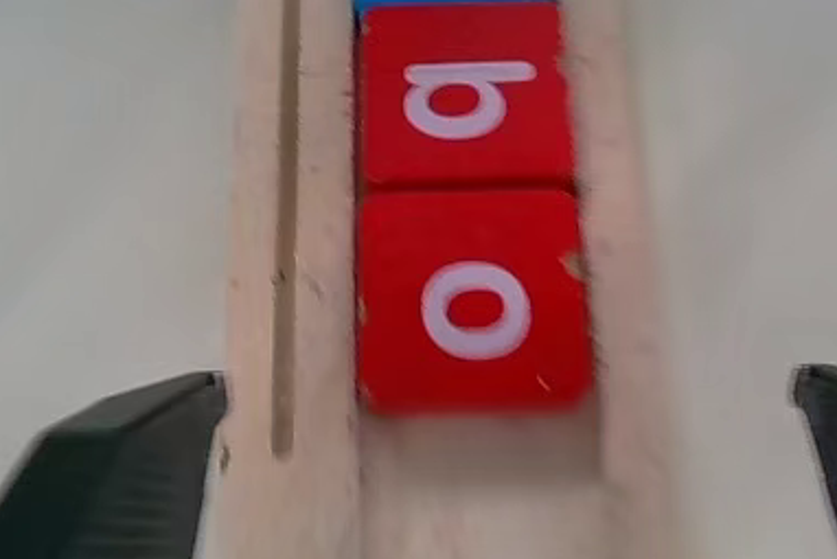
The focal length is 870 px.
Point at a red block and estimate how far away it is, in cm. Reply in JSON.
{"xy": [474, 305], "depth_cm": 11.6}
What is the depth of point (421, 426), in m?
0.12
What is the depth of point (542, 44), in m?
0.13
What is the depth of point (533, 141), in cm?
12.4
